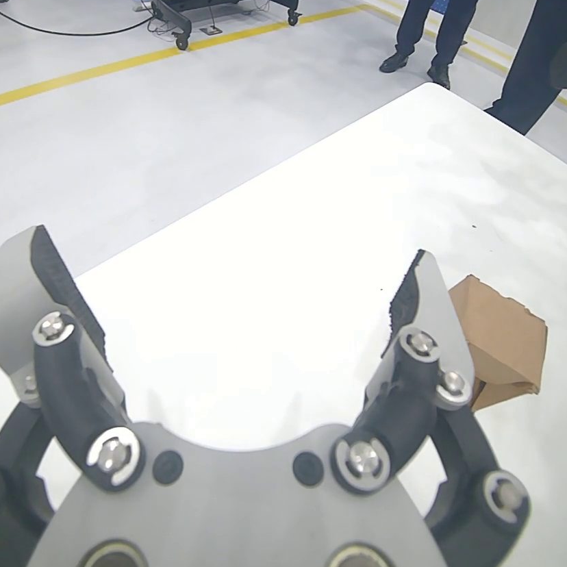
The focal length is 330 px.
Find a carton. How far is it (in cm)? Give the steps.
Location: (500, 341)
Edges: (493, 289), (516, 396)
Size in the image = √((516 − 493)² + (396 − 289)²) = 109 px
Actual size ≈ 9.3 cm
Distance = focal length × actual size / size in the image = 330 × 9.3 / 109 = 28.2 cm
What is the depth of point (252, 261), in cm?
37.5
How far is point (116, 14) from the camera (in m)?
2.187
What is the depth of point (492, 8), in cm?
230.6
